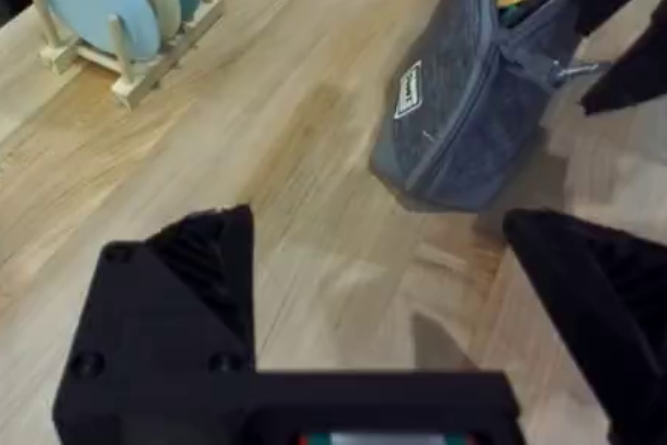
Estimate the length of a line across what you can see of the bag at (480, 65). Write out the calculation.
Real size ≈ 8.7 cm
Opposite edges: (424, 32), (547, 104)
Size in pixels = √((547 − 424)² + (104 − 32)²) = 143 px
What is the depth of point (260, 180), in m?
0.359
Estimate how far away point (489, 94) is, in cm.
30.0
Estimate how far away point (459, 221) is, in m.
0.343
